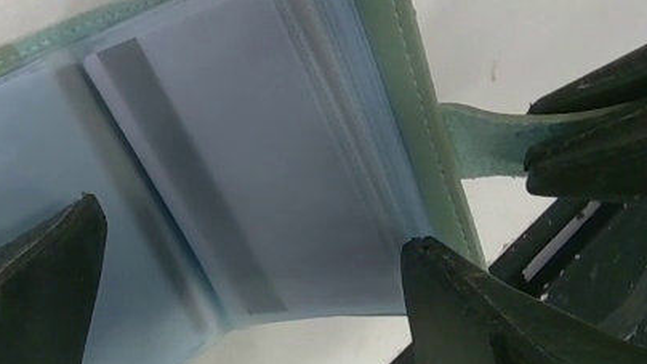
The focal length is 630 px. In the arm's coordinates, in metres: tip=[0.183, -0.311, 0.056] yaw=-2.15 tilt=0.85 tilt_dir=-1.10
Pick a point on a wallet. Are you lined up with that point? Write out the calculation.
Wallet: pixel (165, 124)
Going straight down, the gripper lands at: (224, 236)
Gap right in the image ≈ -0.014 m
Gap up in the image ≈ 0.029 m
Image right, in the arm's axes = (cos(yaw), sin(yaw)) = (cos(-2.15), sin(-2.15)) = (-0.547, -0.837)
Image up, in the arm's axes = (-sin(yaw), cos(yaw)) = (0.837, -0.547)
Move = gap right × image right + gap up × image up = -0.014 × (-0.547, -0.837) + 0.029 × (0.837, -0.547) = (0.032, -0.004) m
Goal = tip + move = (0.183, -0.311) + (0.032, -0.004) = (0.215, -0.315) m
Length of the move = √(0.032² + (-0.004)²) = 0.032 m
Lined up (within 0.02 m)? 0.032 ≥ 0.02, so no
